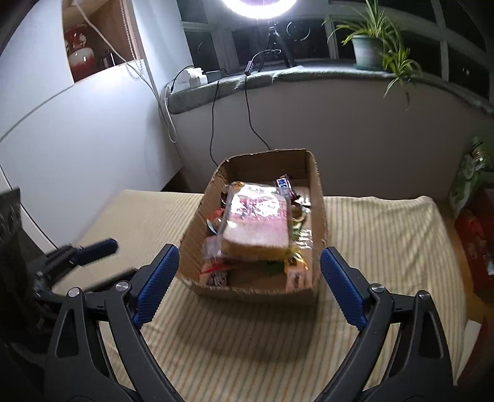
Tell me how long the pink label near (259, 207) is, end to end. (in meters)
approx. 0.071 meters
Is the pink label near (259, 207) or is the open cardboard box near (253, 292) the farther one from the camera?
the pink label
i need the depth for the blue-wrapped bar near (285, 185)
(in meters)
approx. 0.305 meters
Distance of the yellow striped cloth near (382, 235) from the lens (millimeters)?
approx. 228 millimeters
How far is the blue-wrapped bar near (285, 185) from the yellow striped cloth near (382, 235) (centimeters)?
approx. 17.6 centimeters
